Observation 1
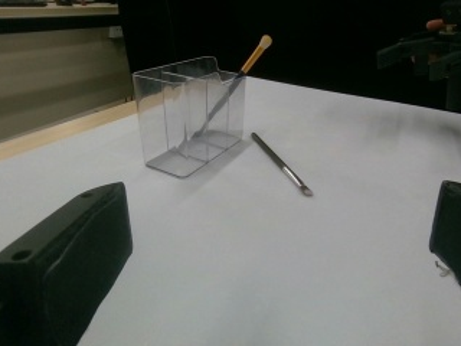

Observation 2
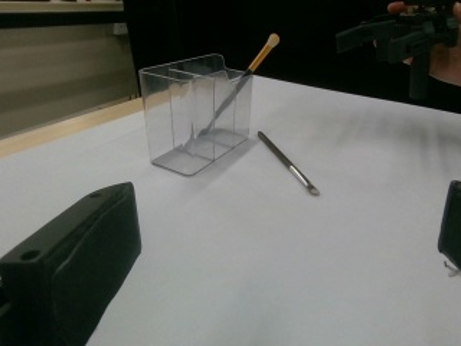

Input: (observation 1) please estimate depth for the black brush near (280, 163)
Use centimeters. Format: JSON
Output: {"answer_cm": 35.7}
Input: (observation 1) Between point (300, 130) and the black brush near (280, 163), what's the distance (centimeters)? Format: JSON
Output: {"answer_cm": 12.2}
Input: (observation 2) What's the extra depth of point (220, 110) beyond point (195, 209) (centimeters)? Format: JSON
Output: {"answer_cm": 5.5}
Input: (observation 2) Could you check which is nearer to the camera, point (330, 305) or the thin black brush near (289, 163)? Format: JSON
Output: {"answer": "point (330, 305)"}
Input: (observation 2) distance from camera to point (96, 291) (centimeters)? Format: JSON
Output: {"answer_cm": 7.0}
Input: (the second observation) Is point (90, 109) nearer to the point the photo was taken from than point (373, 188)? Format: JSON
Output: {"answer": false}
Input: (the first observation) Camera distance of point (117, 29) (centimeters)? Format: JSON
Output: {"answer_cm": 170.1}
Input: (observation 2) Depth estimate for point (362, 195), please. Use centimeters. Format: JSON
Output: {"answer_cm": 30.8}
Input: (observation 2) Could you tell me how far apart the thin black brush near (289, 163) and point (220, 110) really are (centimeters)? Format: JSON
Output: {"answer_cm": 9.6}
